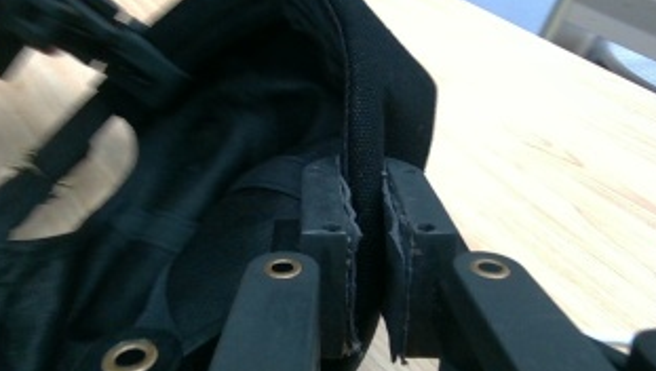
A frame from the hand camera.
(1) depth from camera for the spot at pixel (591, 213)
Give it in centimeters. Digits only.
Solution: 29.9
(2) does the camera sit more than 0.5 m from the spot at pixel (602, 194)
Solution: No.
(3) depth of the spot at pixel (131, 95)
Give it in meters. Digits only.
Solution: 0.222
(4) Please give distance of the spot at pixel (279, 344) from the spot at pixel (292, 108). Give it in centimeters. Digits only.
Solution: 15.2
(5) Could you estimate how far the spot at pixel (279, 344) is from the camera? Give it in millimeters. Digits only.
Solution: 56
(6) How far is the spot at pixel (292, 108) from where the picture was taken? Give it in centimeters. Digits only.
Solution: 19.8
